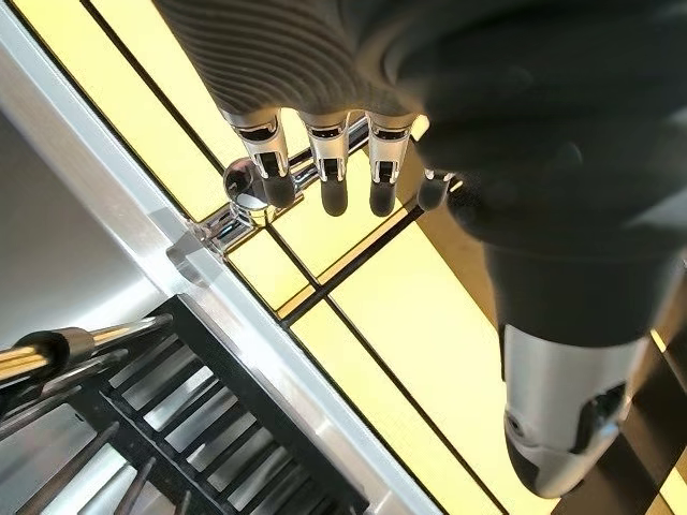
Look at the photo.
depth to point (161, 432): 127 millimetres
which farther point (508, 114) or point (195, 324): point (195, 324)
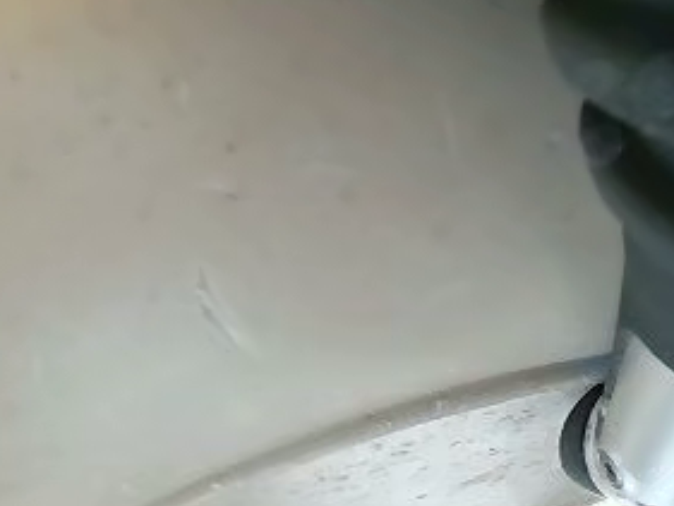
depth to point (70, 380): 106 millimetres
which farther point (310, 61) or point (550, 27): point (310, 61)
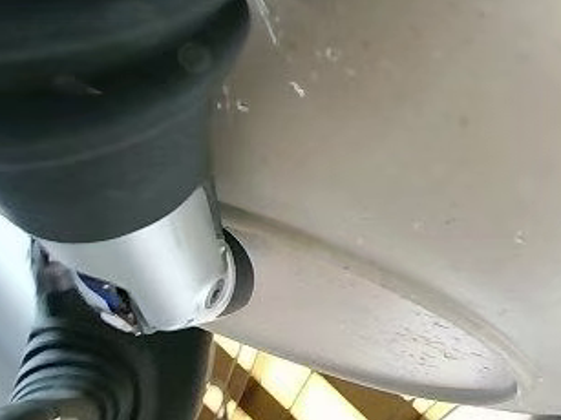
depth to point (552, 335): 79 millimetres
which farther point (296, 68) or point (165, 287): point (165, 287)
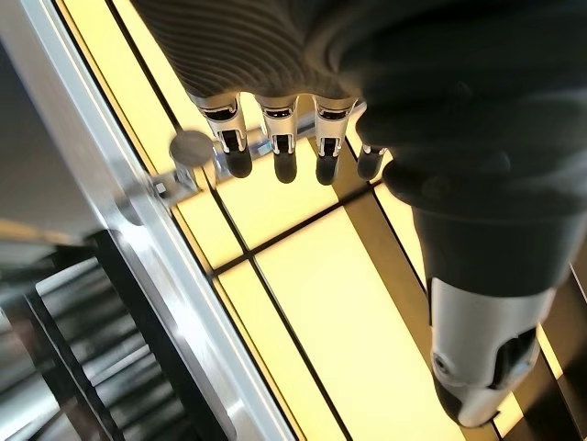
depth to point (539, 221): 48 millimetres
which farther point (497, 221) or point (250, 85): point (250, 85)
